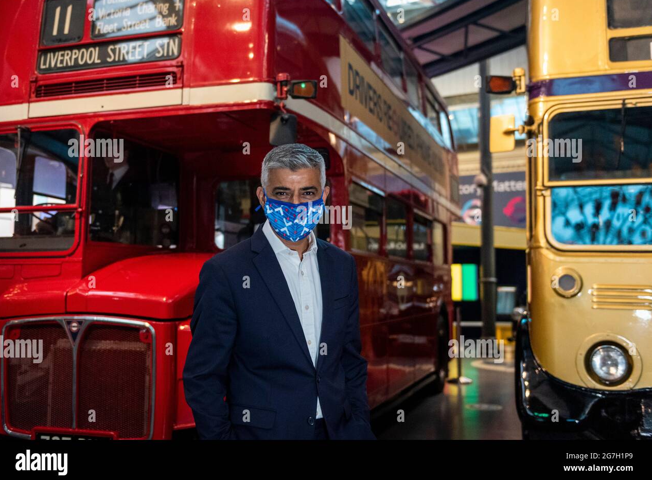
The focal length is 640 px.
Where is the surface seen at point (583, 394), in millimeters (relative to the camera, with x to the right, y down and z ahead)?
(1592, 959, 3986)

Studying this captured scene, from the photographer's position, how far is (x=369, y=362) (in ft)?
19.1

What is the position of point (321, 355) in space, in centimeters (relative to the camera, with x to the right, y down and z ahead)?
(-2, 42, 233)

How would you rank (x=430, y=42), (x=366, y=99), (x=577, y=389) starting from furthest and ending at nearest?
(x=430, y=42) > (x=366, y=99) > (x=577, y=389)

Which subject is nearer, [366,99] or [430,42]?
[366,99]

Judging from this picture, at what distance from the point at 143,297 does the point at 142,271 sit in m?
0.35

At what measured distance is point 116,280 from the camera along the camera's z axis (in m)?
4.18

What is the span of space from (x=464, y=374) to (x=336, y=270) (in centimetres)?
960

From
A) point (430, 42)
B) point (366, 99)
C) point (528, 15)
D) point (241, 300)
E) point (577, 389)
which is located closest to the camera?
point (241, 300)

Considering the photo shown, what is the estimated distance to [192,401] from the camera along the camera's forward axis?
7.10 feet

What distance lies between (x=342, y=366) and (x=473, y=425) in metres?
5.21

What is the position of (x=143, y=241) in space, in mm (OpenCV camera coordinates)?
(-1408, 8, 4965)

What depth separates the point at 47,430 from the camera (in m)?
4.07

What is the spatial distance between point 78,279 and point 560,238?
3.24 meters

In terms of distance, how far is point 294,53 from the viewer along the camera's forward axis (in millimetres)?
4623

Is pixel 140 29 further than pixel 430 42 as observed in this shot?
No

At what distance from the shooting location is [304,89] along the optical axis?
4163 millimetres

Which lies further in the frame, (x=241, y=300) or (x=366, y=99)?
(x=366, y=99)

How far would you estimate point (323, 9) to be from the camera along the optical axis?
5.17 metres

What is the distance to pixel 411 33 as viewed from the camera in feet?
46.0

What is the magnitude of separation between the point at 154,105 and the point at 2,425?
236cm

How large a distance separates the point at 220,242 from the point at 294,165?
330cm
